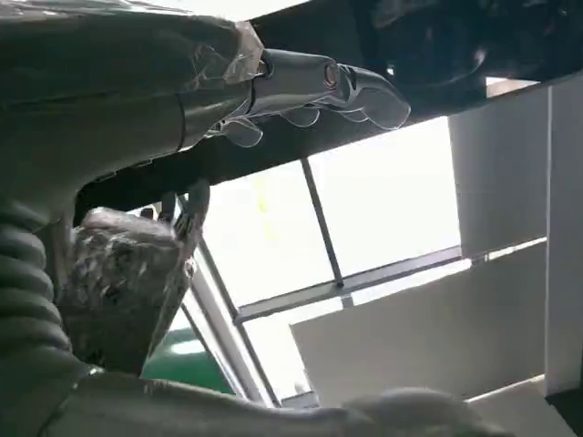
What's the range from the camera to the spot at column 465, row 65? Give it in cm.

40.4 centimeters

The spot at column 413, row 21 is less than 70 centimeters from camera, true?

yes

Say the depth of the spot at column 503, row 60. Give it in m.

0.402 meters

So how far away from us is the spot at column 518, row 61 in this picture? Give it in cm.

40.3 centimeters

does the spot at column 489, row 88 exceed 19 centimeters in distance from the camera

yes

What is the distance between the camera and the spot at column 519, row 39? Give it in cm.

39.4 centimeters

